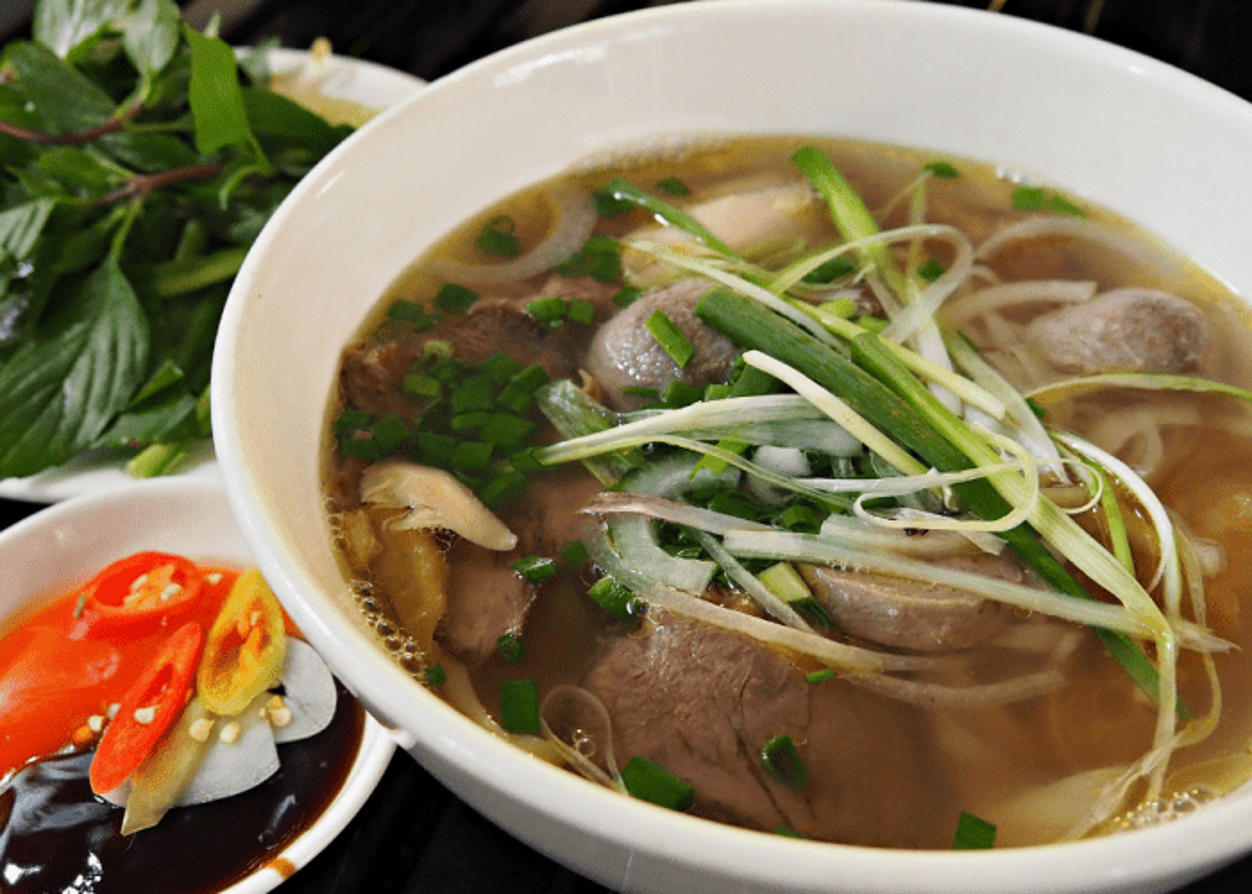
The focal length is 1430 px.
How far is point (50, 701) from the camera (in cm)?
24.8
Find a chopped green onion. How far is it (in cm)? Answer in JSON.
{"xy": [666, 213], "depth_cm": 28.1}
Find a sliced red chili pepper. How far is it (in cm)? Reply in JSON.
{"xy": [147, 708], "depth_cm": 24.2}
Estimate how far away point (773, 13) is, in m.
0.277
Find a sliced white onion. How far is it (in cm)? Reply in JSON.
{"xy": [541, 254], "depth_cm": 27.8}
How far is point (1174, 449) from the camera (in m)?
0.246
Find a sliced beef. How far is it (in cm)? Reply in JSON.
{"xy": [752, 707], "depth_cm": 21.3}
